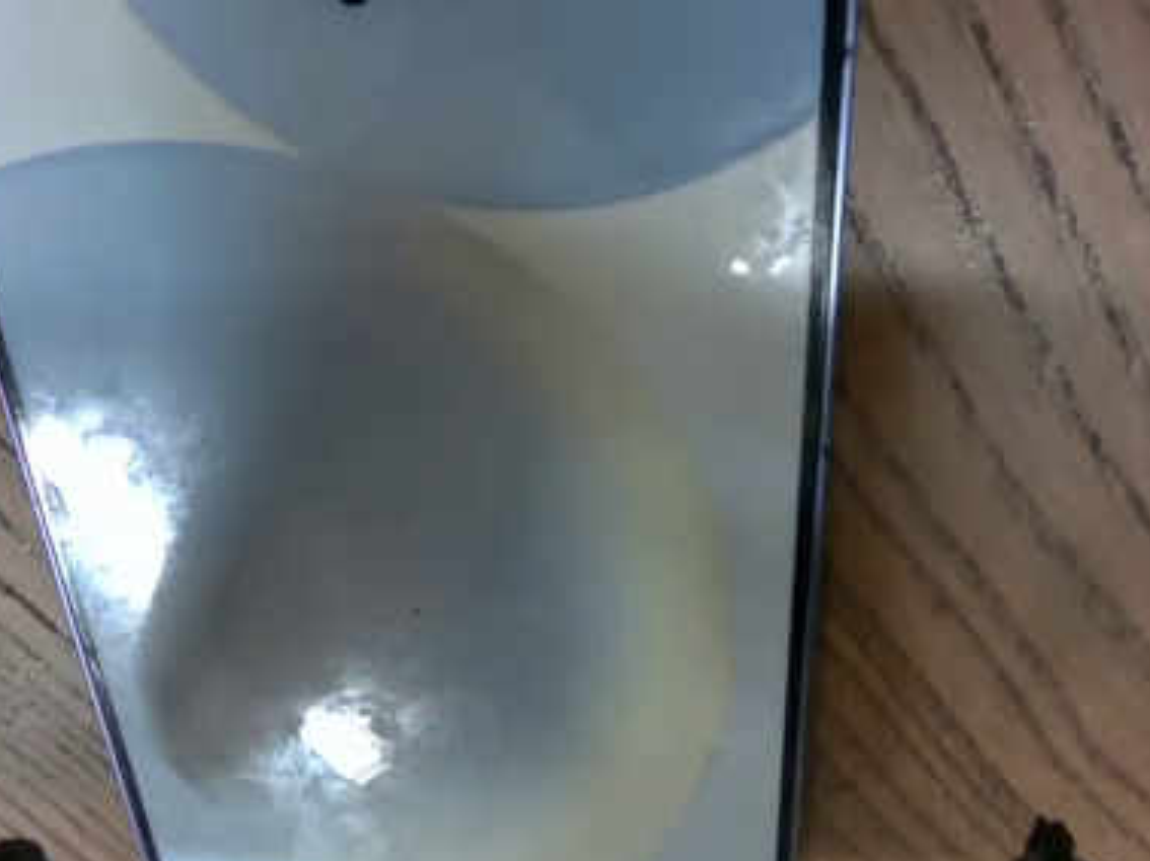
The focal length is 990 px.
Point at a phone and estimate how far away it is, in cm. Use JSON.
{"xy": [397, 244], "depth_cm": 8.5}
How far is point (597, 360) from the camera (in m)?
0.088
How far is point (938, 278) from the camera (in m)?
0.091
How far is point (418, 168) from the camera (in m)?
0.082
